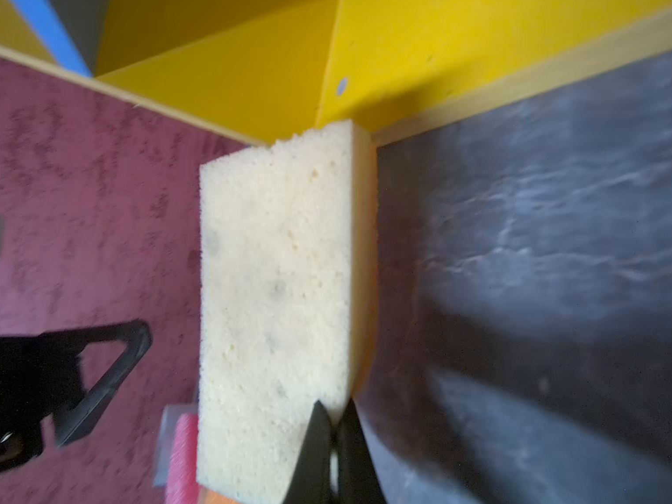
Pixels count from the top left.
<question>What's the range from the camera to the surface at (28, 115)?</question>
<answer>Approximately 42.1 cm.</answer>
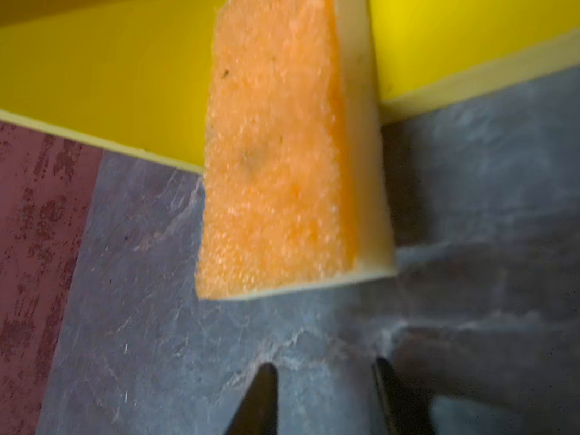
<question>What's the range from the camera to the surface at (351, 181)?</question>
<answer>Approximately 8.5 cm.</answer>
